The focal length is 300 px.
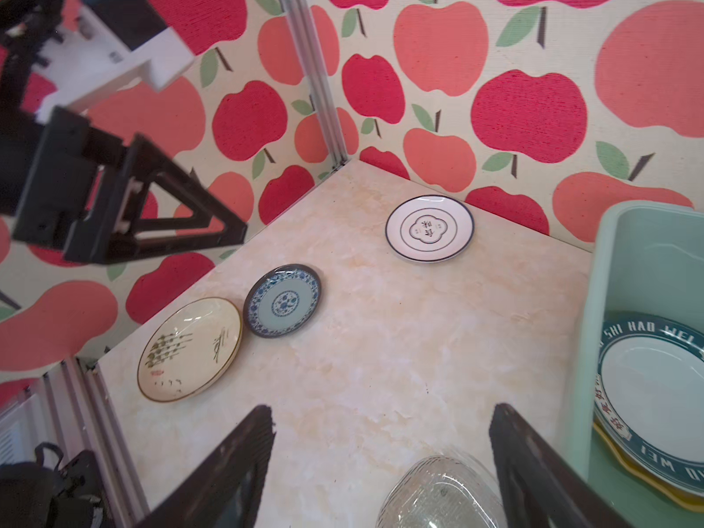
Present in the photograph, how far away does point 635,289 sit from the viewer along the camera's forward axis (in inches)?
13.96

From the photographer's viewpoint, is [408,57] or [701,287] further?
[408,57]

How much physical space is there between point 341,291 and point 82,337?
52.2 cm

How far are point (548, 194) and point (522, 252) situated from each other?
0.359ft

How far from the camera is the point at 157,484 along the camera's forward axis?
1.481 feet

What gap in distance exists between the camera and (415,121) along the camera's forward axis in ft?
2.03

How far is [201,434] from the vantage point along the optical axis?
47.7cm

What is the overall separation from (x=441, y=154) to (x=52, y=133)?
0.60 metres

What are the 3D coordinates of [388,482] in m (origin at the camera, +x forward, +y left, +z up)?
(0.377, -0.048, -0.254)

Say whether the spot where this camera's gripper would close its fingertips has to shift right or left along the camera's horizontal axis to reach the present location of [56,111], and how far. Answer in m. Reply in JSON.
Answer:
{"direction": "left", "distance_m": 0.146}

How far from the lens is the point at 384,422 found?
1.367 ft

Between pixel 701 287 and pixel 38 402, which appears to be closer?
pixel 701 287

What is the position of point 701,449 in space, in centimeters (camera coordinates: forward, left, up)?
(29.1, -37.8, -18.9)

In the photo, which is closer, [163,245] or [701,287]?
[163,245]

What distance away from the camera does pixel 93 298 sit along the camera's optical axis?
62.9 centimetres

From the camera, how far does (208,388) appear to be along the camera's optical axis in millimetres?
520

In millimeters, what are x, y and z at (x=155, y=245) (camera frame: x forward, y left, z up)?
(178, 109, 10)

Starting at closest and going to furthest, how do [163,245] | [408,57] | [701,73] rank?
1. [163,245]
2. [701,73]
3. [408,57]

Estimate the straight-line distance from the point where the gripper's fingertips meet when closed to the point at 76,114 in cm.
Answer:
19.3

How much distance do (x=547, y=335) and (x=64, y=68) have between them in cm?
55.3

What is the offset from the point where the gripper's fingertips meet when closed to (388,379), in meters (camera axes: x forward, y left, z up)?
(0.354, -0.050, -0.116)

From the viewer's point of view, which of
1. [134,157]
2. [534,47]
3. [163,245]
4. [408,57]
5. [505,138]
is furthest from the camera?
[408,57]

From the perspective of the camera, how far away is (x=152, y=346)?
57.0 cm

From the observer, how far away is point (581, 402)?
209mm

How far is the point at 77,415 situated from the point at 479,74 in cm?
86.3

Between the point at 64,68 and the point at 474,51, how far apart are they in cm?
50.3

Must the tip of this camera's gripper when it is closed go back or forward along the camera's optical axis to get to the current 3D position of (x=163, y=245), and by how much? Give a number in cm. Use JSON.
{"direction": "forward", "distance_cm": 8.4}
